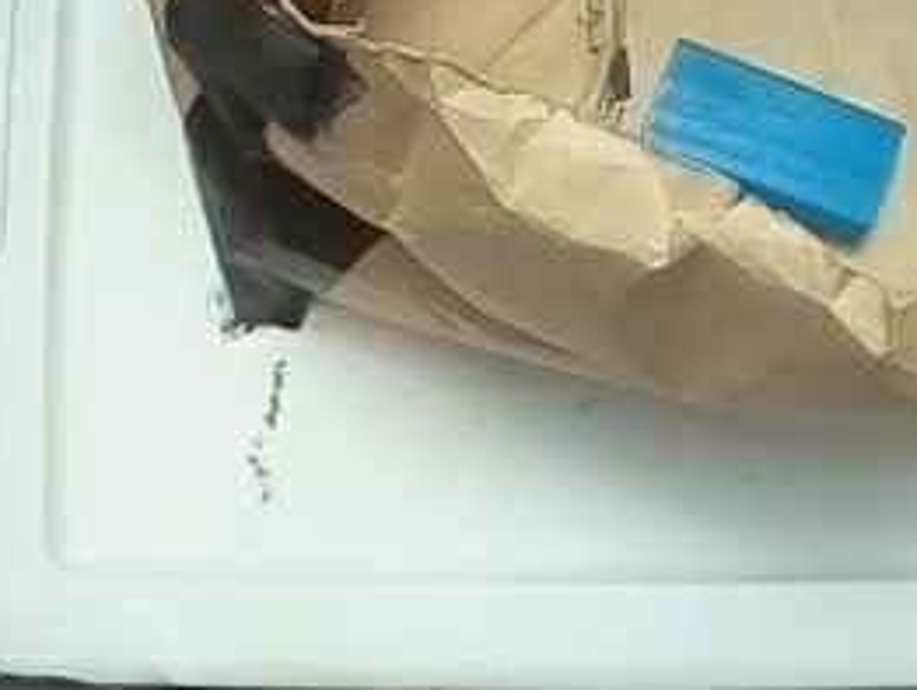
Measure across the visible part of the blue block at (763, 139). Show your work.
Actual size ≈ 6.3 cm
Edges: (657, 98), (891, 190)
Apparent size = √((891 − 657)² + (190 − 98)²) = 251 px
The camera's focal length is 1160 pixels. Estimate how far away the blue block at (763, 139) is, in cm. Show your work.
Depth = focal length × actual size / apparent size = 1160 × 6.3 / 251 = 29.1 cm
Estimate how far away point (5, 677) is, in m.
0.295
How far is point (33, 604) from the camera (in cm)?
28.6
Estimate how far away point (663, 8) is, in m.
0.303
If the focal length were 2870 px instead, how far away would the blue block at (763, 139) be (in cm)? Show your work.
Depth = focal length × actual size / apparent size = 2870 × 6.3 / 251 = 72.0 cm
